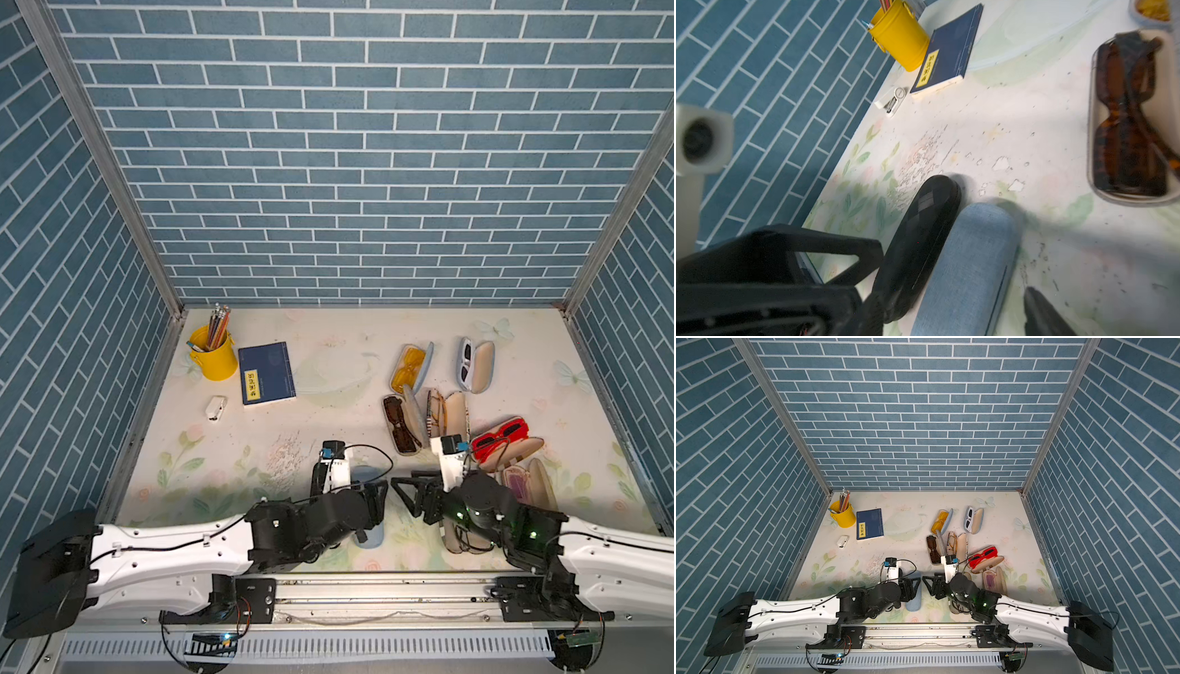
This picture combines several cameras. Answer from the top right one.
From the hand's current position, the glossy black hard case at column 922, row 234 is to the left.
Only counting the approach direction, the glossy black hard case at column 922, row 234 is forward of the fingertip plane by 13.0cm.
